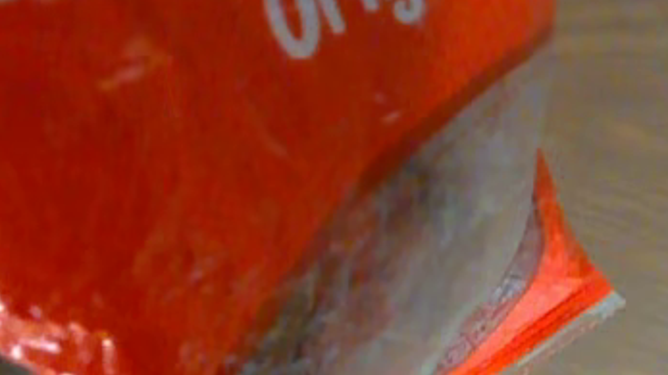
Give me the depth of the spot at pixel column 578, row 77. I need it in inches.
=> It's about 6.7 inches away.
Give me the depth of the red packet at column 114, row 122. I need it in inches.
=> It's about 2.1 inches away.
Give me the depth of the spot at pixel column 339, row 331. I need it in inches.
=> It's about 2.6 inches away.
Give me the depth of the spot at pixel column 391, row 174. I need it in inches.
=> It's about 2.7 inches away.
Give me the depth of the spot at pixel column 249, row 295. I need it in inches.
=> It's about 2.4 inches away.
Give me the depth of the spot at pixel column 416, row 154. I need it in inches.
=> It's about 2.8 inches away.
